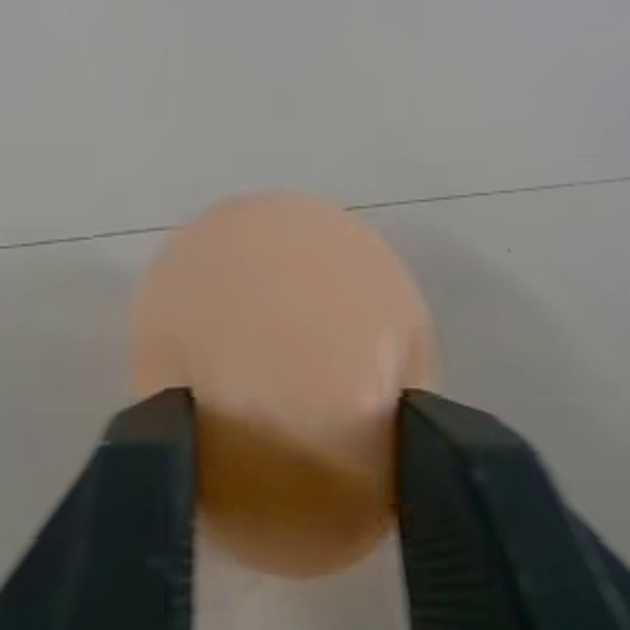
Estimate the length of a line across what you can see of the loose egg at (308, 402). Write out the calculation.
Physical size ≈ 4.2 cm
Edges: (212, 209), (378, 540)
Size in the image = √((378 − 212)² + (540 − 209)²) = 370 px
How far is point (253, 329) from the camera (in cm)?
9.1
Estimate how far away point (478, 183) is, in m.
0.161
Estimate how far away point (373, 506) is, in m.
0.092
